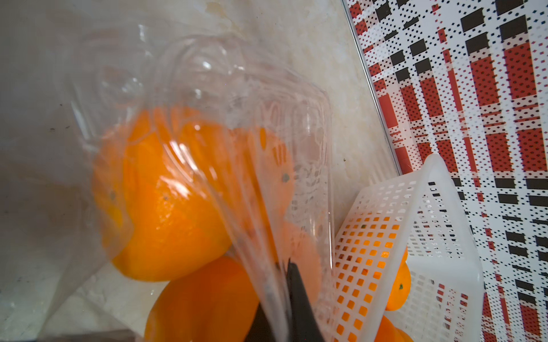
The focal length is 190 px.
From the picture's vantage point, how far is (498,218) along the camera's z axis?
354 millimetres

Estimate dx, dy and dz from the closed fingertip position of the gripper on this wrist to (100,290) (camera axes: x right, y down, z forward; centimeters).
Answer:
(-12.8, 3.2, 4.4)

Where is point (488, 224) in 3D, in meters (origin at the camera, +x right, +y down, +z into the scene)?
(0.410, 0.102, 0.369)

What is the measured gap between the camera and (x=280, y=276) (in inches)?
3.22

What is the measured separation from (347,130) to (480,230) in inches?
13.77

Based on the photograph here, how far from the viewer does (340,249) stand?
9.82 inches

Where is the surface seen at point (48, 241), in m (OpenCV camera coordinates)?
(-0.151, 0.045, 0.127)

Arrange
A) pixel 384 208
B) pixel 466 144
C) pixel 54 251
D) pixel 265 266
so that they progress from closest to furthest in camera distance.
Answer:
pixel 265 266 → pixel 54 251 → pixel 384 208 → pixel 466 144

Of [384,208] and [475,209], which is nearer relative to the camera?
[384,208]

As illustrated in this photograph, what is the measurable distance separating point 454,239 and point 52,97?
483mm

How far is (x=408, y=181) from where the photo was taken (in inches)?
9.28

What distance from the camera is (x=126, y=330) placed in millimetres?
146

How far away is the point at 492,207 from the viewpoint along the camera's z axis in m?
0.353

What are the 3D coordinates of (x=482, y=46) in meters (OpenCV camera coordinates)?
(0.295, -0.162, 0.272)

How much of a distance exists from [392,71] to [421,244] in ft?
0.985

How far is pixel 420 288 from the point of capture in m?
0.342

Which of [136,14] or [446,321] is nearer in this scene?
[136,14]

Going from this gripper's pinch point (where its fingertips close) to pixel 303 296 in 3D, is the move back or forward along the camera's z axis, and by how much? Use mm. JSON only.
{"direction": "back", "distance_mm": 23}

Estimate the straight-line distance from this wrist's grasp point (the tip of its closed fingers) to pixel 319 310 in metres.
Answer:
0.150

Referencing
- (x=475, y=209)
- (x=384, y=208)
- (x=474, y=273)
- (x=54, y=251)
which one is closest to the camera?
(x=54, y=251)

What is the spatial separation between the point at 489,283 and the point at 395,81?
0.457 meters

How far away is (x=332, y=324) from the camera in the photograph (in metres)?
0.182

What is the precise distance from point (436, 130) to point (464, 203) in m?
0.155

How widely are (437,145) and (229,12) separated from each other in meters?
0.418

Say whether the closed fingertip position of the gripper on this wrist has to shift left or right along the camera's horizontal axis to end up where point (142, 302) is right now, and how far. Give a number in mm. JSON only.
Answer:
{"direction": "left", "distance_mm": 107}

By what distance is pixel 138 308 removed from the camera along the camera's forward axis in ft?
0.494

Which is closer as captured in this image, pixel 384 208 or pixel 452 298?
pixel 384 208
